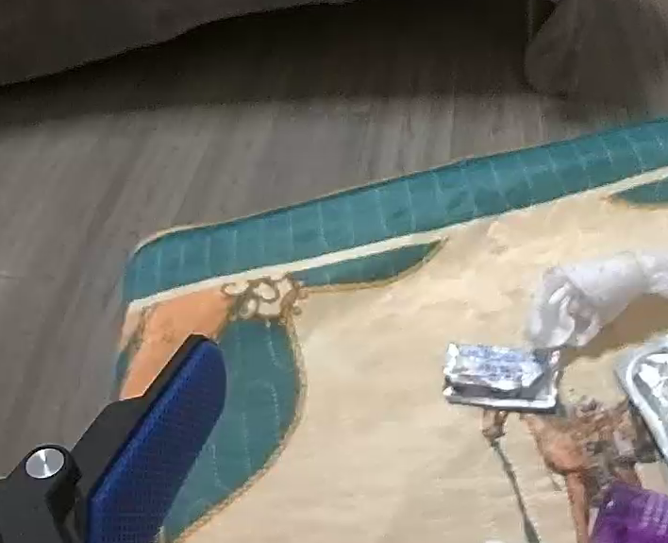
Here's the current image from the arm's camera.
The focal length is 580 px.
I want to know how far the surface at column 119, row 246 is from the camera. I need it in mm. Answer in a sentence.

The camera is 756 millimetres from the surface at column 119, row 246.

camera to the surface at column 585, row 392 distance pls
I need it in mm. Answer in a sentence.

The surface at column 585, row 392 sits about 273 millimetres away.

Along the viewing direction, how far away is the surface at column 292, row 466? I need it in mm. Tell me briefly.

About 291 millimetres.

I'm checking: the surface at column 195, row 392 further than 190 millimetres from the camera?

no

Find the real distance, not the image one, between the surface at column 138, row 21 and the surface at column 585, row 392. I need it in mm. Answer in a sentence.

The distance is about 867 millimetres.

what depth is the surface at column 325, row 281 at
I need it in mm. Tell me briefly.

Somewhere near 343 millimetres.

